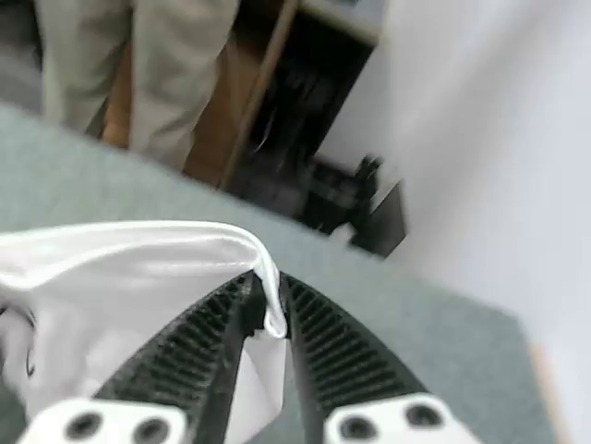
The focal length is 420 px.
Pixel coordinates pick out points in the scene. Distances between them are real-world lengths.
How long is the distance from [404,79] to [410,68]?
0.032 meters

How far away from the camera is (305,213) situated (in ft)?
4.759

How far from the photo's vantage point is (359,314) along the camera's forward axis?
1.727 ft

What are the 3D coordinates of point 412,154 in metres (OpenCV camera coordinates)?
(0.357, -0.177, 1.226)

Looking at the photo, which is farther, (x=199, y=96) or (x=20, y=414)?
(x=199, y=96)

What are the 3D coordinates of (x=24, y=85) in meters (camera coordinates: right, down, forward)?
(-1.000, -0.490, 1.583)

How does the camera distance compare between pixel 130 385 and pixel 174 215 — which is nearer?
pixel 130 385

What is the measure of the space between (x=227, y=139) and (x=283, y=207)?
418mm

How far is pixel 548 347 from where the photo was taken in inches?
22.94

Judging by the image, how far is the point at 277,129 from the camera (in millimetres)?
1405

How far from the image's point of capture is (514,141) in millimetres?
819

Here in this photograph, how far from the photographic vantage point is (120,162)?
1.954 feet

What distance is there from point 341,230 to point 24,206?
103.7 cm

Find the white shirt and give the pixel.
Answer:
[112, 278]

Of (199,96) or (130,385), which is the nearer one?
(130,385)

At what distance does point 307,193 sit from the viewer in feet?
4.912

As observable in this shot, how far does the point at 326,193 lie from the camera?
1478 mm

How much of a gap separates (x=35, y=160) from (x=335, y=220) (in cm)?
102.7
